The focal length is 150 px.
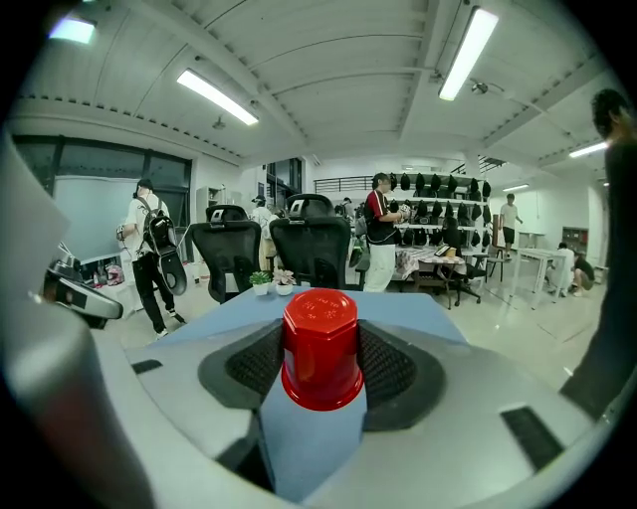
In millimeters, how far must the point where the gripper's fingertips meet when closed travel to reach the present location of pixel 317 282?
850

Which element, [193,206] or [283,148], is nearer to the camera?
[193,206]

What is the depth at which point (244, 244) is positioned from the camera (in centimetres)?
98.6

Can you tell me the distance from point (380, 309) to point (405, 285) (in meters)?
1.828

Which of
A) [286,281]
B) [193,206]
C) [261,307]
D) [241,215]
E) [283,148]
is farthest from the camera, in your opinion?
[283,148]

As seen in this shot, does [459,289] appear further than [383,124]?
No

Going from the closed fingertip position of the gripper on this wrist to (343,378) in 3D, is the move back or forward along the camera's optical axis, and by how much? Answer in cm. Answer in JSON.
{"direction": "back", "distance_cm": 2.1}

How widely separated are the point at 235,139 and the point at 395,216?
3.404 meters

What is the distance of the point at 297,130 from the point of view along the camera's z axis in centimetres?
231.2

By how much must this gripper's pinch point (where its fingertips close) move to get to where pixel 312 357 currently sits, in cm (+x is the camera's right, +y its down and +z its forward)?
(0.1, 1.3, -2.7)

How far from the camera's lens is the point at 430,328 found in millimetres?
305

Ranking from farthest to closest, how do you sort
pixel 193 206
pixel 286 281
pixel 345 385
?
pixel 193 206
pixel 286 281
pixel 345 385

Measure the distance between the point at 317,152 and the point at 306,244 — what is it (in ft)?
9.709

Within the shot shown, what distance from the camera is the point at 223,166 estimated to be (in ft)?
9.624

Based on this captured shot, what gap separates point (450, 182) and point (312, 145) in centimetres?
272.6

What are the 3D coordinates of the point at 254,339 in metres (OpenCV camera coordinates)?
(-0.035, 0.046, 0.066)

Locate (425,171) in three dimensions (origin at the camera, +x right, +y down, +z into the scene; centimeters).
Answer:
(155.6, -117.4, 184.9)

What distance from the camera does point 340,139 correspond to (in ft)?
8.844

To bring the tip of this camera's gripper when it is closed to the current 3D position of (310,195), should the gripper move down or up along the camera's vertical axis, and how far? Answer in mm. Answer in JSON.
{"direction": "up", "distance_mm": 341}

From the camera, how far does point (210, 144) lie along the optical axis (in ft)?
7.853

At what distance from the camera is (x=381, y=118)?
2.007m

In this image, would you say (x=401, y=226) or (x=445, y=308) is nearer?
(x=445, y=308)

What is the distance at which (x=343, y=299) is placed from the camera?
0.102m

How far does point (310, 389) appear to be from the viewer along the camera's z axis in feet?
0.276

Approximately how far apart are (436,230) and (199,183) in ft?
14.483

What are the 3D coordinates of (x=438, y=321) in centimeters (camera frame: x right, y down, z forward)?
(31.6, 19.7, 32.5)

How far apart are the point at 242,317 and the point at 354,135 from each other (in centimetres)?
346.0
